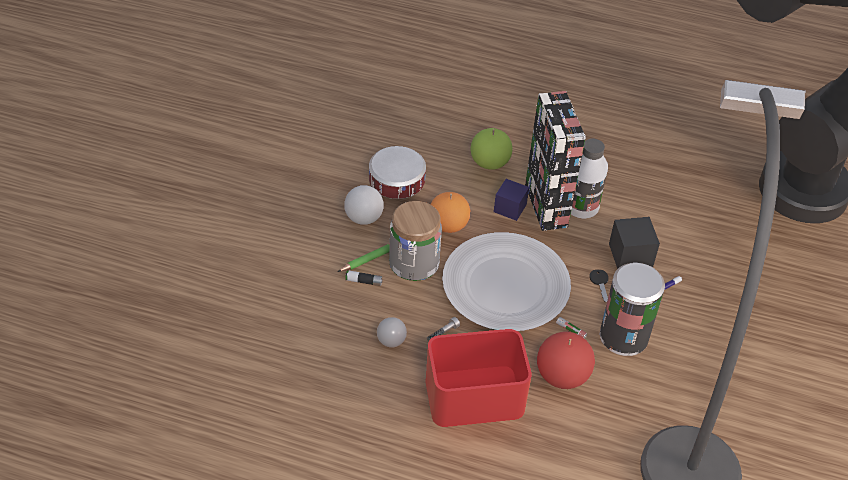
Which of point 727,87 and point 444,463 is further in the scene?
point 444,463

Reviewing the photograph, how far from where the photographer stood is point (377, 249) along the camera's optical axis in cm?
164.2

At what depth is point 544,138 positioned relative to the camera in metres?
1.62

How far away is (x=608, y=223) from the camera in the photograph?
1.71 meters

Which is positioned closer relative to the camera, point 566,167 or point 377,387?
point 377,387

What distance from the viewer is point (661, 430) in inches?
57.29

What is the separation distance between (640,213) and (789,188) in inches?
8.81

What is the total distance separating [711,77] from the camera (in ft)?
6.36

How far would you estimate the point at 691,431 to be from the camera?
57.13 inches

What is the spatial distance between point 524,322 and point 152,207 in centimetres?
57.1

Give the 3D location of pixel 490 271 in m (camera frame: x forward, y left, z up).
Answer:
(1.632, -0.094, -0.044)

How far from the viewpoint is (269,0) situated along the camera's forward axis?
2033 millimetres

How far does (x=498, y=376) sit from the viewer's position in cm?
151.4

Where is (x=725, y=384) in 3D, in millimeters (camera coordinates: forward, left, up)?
(1296, -337, -162)

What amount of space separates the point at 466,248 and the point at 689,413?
0.38 meters

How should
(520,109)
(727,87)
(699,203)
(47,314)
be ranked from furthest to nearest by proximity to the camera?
1. (520,109)
2. (699,203)
3. (47,314)
4. (727,87)

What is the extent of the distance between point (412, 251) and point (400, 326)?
0.359ft

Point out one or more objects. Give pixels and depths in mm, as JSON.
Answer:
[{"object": "can", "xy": [397, 172], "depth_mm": 1712}, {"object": "battery", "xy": [363, 278], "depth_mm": 1604}]
